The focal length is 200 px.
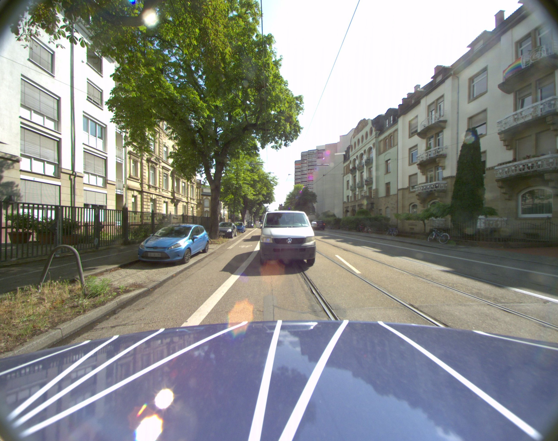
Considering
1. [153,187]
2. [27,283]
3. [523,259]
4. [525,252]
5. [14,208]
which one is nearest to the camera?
[27,283]

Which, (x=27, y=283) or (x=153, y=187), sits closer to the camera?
(x=27, y=283)

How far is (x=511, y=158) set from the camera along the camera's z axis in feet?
46.9

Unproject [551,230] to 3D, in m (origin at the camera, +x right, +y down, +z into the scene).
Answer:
(16.91, 0.46, 12.21)

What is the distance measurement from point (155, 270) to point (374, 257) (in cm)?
878

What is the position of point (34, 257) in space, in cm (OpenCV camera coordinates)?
(-979, 137, 783)

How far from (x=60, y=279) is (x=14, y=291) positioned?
2.99ft

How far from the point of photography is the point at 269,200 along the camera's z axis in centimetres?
5819

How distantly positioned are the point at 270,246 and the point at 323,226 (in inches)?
1132

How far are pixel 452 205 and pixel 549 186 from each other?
5016 mm

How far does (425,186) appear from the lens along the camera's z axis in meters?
20.9

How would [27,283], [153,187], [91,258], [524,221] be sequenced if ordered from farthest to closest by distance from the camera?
[153,187]
[524,221]
[91,258]
[27,283]

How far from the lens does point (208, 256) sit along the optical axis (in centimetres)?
972

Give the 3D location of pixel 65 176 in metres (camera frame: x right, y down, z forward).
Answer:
(-14.70, -3.15, 13.42)

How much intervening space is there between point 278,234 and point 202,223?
66.0 ft

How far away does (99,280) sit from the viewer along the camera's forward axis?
557cm

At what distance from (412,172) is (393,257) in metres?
21.1

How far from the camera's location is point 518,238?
1381 cm

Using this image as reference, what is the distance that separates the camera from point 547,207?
1293 centimetres

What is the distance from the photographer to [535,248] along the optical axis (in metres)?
10.7

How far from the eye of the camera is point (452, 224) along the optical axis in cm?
1319

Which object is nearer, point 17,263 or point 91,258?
point 17,263

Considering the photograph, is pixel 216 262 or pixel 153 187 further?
pixel 153 187
